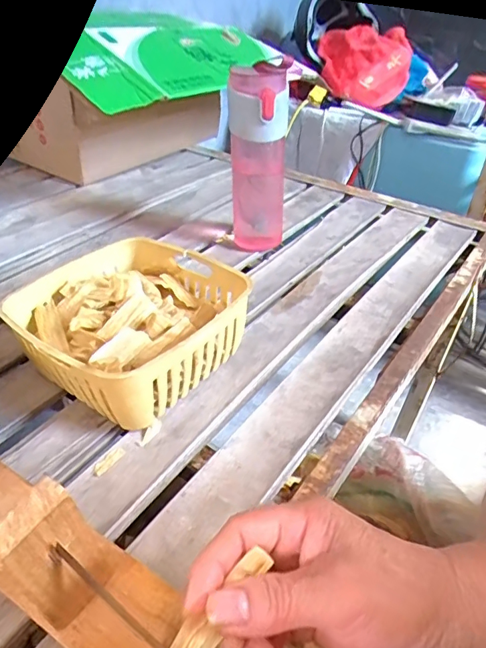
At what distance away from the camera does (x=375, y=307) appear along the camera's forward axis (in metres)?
0.578

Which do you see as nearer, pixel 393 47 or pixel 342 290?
pixel 342 290

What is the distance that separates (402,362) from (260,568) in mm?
331

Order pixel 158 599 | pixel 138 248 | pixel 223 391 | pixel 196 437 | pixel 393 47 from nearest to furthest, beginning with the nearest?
pixel 158 599 → pixel 196 437 → pixel 223 391 → pixel 138 248 → pixel 393 47

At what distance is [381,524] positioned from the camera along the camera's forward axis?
0.672 m

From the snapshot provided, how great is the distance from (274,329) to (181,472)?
190 mm

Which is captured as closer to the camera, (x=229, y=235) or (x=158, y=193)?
(x=229, y=235)

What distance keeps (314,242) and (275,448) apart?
36.1 centimetres

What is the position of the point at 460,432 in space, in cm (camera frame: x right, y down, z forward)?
(42.3, 21.2, 96.3)

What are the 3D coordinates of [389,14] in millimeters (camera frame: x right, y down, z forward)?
(357, -756, 1208)

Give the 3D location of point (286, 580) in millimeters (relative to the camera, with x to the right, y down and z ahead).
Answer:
(19, 112, 216)

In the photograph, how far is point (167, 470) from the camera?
39.8 cm

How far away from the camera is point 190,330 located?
1.472 feet

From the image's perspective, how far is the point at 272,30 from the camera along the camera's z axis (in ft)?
4.603

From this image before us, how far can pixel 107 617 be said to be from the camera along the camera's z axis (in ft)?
0.972

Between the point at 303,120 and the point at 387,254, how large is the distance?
726 millimetres

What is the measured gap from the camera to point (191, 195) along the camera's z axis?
80.8 centimetres

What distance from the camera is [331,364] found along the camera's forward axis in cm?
50.6

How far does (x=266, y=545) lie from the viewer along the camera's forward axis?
237 millimetres

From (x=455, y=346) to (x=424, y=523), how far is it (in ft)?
2.010

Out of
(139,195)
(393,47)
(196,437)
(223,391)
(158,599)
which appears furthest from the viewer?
(393,47)

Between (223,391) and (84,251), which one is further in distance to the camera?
(84,251)

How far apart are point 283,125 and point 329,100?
28.87 inches
